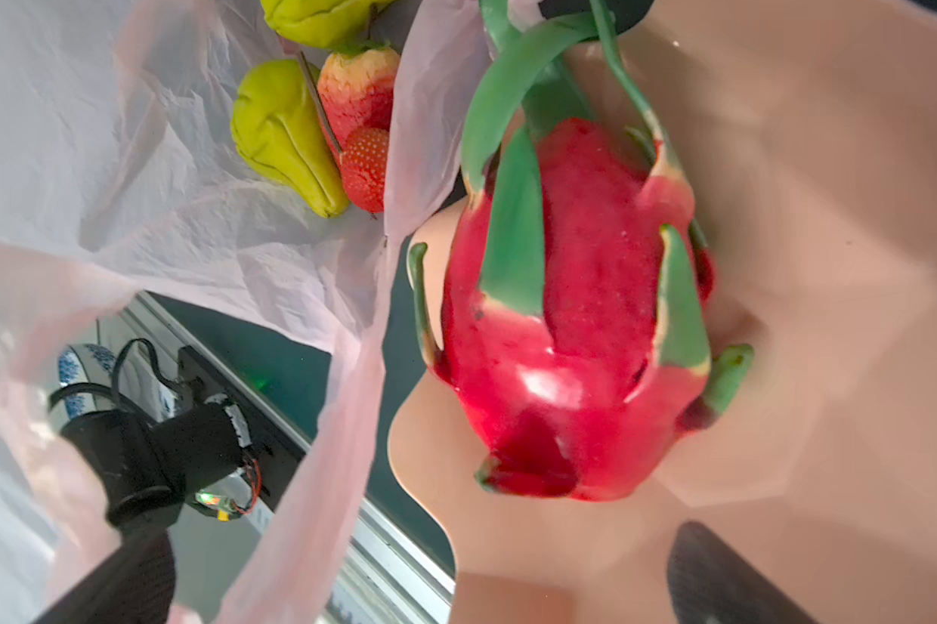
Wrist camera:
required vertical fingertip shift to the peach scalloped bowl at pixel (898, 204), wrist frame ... up: 0.037 metres
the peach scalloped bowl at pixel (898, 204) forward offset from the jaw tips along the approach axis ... 0.075 metres
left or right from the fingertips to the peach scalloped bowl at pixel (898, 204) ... right
